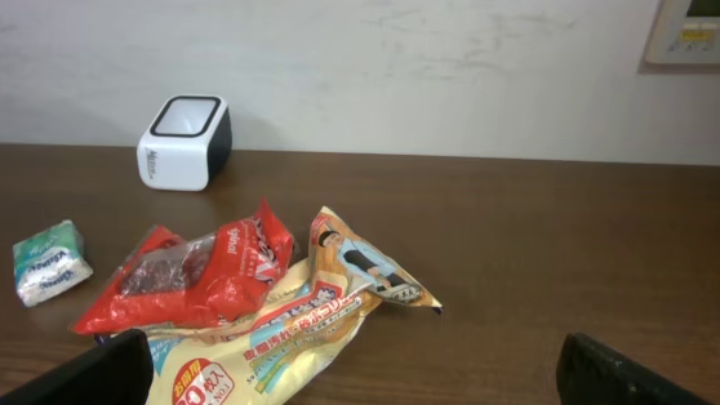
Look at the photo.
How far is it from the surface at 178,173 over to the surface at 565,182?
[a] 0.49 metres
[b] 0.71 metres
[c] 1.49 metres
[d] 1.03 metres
a
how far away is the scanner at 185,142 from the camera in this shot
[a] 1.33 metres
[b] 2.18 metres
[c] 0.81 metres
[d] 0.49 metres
d
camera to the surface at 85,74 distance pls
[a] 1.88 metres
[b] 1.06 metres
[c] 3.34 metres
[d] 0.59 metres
d
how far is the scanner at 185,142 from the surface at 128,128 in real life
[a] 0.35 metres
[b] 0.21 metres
b
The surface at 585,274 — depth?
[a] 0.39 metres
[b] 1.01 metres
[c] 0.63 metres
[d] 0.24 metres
a
